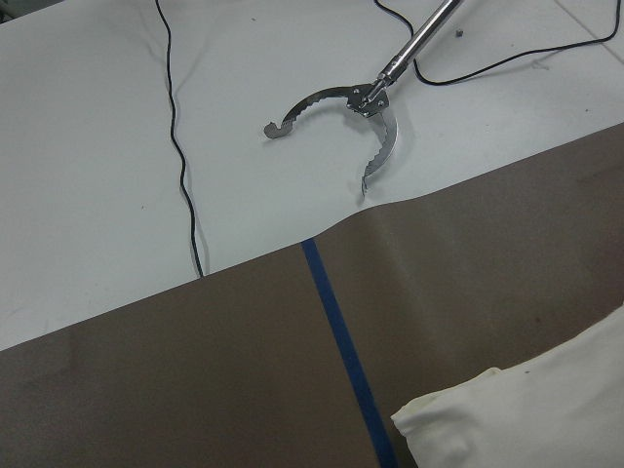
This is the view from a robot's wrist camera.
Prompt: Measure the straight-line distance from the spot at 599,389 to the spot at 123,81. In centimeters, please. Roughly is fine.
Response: approx. 66 cm

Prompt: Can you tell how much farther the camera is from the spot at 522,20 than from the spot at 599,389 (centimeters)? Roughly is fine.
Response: approx. 33 cm

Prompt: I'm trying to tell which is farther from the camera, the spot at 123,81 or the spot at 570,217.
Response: the spot at 123,81

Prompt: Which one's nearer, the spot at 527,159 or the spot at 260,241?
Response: the spot at 527,159

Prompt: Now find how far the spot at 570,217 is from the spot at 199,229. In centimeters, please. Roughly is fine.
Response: approx. 36 cm

